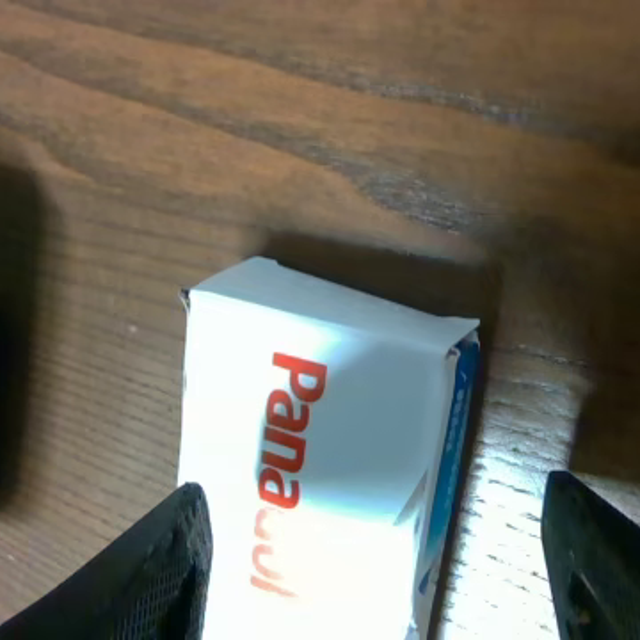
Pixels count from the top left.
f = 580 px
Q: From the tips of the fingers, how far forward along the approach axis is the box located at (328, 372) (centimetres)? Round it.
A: 1 centimetre
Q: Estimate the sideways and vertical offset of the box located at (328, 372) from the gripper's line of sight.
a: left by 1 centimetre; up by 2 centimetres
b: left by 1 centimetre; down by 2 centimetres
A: a
